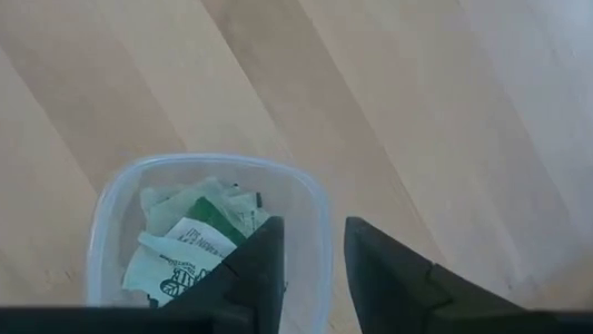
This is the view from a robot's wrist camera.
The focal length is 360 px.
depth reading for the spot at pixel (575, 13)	25.3 centimetres
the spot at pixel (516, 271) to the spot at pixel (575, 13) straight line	17.5 centimetres
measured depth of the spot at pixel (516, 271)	22.5 centimetres
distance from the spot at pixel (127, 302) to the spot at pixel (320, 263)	9.5 centimetres
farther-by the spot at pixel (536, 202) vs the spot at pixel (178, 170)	6.4 centimetres
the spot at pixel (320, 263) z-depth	18.7 centimetres
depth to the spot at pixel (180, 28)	17.7 centimetres
